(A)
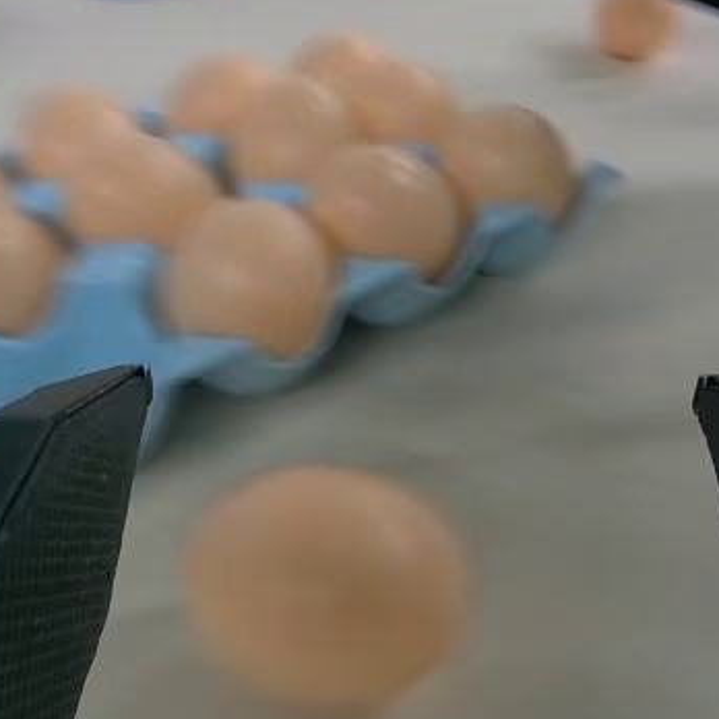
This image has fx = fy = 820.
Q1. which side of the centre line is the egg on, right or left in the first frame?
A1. left

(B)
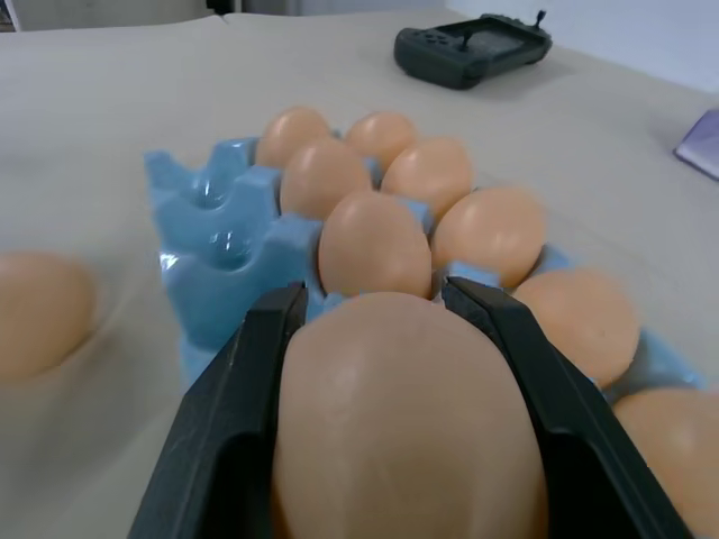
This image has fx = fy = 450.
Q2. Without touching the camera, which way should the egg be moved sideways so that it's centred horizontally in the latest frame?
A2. left

